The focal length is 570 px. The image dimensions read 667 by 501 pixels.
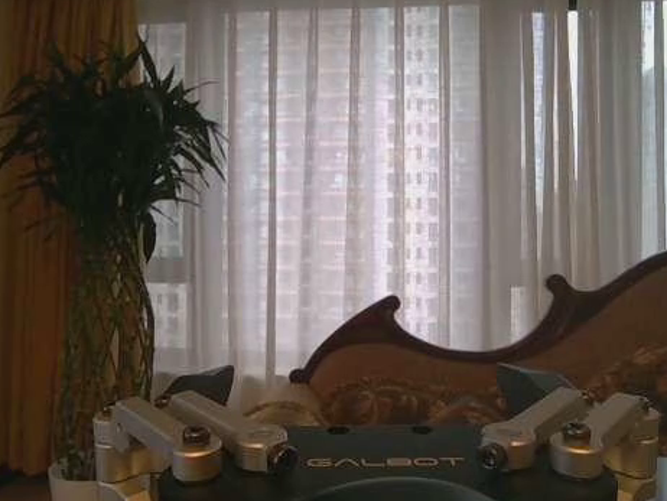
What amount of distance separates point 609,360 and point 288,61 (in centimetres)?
180.0

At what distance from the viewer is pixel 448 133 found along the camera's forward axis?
251.1 cm

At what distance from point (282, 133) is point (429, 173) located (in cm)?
68.6

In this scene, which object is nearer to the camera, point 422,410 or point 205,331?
point 422,410

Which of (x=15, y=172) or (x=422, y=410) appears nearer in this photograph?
(x=422, y=410)

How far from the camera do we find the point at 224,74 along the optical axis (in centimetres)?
260.0

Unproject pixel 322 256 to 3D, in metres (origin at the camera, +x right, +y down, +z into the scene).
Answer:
(-0.049, 0.026, 2.553)

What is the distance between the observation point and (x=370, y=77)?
2.54 meters

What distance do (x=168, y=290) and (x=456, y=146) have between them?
4.816 feet

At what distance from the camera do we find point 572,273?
2.46 meters

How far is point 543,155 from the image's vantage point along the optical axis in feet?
8.17

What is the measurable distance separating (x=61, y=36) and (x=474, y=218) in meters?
1.97

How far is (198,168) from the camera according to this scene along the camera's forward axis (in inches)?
85.30

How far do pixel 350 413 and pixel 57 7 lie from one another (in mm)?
2170

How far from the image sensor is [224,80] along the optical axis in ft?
8.53

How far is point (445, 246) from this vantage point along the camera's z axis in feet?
8.23

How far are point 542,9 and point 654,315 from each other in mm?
1451

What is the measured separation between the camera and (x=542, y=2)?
2.49 metres

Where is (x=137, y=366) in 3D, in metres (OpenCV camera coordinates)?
(-0.669, 0.395, 1.946)

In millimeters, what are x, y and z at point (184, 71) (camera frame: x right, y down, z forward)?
(-680, -815, 2578)
